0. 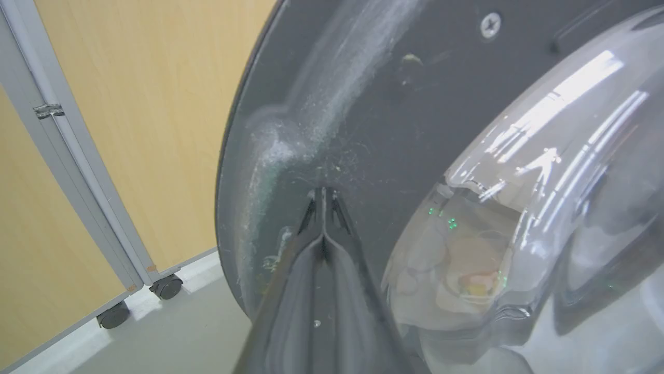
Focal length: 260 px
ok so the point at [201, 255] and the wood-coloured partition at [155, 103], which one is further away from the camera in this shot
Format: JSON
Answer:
{"answer": "point at [201, 255]"}
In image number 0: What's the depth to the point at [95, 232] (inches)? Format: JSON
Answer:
{"answer_in": 19.8}
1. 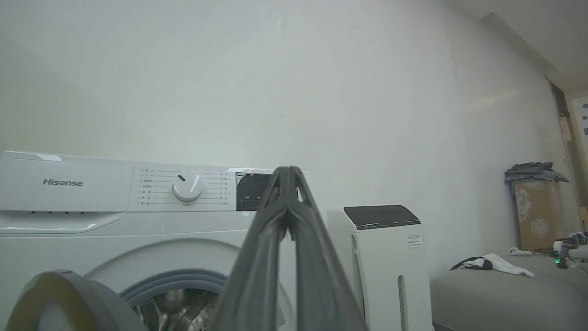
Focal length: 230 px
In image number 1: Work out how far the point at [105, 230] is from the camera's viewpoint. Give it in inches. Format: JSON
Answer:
{"answer_in": 14.5}
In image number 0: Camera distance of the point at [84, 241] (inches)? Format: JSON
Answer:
{"answer_in": 19.4}
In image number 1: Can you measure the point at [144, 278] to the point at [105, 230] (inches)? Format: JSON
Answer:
{"answer_in": 4.3}
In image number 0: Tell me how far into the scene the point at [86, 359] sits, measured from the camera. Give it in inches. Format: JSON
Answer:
{"answer_in": 21.3}
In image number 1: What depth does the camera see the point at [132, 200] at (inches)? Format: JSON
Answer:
{"answer_in": 15.5}
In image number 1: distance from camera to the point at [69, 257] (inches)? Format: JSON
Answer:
{"answer_in": 13.3}
